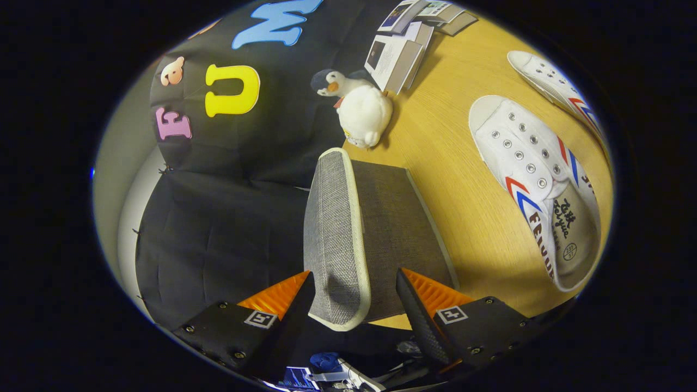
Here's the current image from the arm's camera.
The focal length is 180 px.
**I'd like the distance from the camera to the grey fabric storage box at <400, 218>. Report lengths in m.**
0.23

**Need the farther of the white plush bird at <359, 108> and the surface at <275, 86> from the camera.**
surface at <275, 86>

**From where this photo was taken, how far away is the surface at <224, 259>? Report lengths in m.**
0.71

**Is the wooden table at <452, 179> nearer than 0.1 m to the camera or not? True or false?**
False

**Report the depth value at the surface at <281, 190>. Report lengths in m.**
1.06

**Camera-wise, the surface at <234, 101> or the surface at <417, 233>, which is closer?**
surface at <417, 233>

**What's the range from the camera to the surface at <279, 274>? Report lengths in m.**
0.81

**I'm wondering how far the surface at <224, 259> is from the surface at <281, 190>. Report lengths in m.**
0.59

